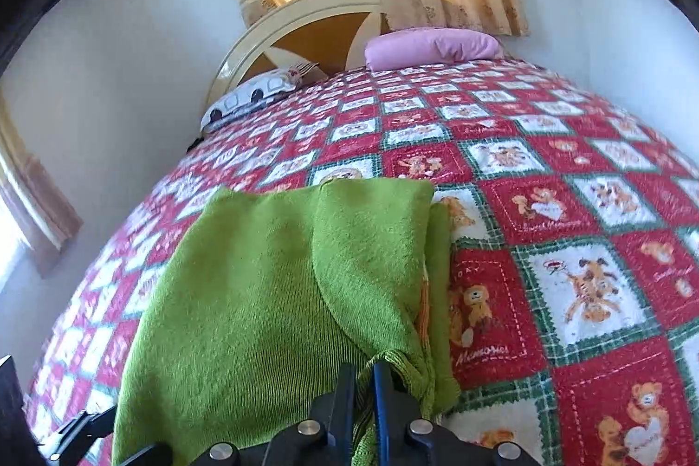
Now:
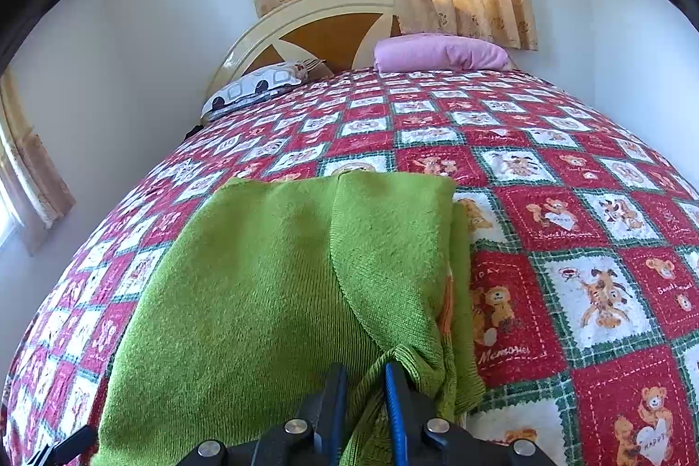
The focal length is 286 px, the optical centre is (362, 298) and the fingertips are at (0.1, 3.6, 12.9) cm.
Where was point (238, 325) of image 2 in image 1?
[228, 340]
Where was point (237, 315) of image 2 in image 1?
[227, 332]
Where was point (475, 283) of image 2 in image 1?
[455, 283]
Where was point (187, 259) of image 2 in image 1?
[180, 280]
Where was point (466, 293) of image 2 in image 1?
[443, 295]
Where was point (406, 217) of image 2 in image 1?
[383, 224]
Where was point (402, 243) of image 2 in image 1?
[379, 250]
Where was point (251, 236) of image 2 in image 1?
[238, 252]
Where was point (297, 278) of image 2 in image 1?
[280, 291]
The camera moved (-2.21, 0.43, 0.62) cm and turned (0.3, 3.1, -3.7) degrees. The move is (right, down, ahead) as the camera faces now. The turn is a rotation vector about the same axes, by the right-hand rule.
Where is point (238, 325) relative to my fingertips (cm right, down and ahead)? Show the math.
In image 1: (228, 340)
Lens distortion: too large to triangulate
Depth: about 13.5 cm
Right of the camera: about -6.3 cm
Down from the camera: about 1.4 cm
Offset = (right, down, depth) - fingertips = (-6.3, 1.4, 13.5) - (0.1, 3.6, 12.9) = (-6.4, -2.2, 0.6) cm
Between the fingers? no
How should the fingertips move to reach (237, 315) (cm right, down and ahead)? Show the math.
In image 1: (227, 332)
Lens distortion: too large to triangulate
Depth: about 13.8 cm
Right of the camera: about -6.4 cm
Down from the camera: about 0.9 cm
Offset = (right, down, depth) - fingertips = (-6.4, 0.9, 13.8) - (0.1, 3.6, 12.9) = (-6.5, -2.7, 0.9) cm
Between the fingers? no
